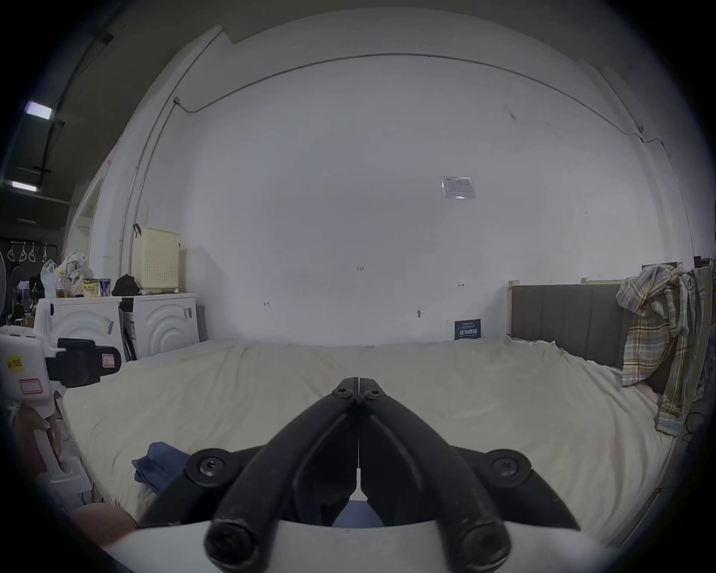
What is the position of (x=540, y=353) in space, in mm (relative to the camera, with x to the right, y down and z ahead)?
(741, 272, 624)

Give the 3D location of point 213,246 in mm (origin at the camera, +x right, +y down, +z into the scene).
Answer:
(-1144, -319, 1407)

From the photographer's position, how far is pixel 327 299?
4.206 feet

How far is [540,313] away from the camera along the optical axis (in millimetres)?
752

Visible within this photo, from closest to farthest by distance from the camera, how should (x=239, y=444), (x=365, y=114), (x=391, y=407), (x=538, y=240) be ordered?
1. (x=391, y=407)
2. (x=239, y=444)
3. (x=538, y=240)
4. (x=365, y=114)

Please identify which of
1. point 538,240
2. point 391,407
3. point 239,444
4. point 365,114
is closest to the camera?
point 391,407

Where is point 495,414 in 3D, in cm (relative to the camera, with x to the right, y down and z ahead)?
(34.1, 31.7, 39.2)

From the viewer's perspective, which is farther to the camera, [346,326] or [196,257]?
[196,257]

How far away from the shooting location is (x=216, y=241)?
4.598 ft

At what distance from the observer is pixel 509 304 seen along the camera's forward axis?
42.33 inches

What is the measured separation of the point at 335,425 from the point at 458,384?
2.192 feet

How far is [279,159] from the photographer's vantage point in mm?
1332

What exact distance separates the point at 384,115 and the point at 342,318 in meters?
1.501

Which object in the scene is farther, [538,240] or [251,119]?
[251,119]

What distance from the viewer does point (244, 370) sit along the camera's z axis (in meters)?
0.753

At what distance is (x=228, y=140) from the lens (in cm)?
140.5

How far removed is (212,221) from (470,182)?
77.34 inches

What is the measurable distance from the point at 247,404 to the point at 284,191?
4.300 ft

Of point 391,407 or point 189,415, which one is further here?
point 189,415

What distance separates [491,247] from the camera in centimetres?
116.5

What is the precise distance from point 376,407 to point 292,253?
1333mm

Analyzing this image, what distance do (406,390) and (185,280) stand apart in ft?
6.189

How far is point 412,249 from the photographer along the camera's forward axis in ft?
4.033
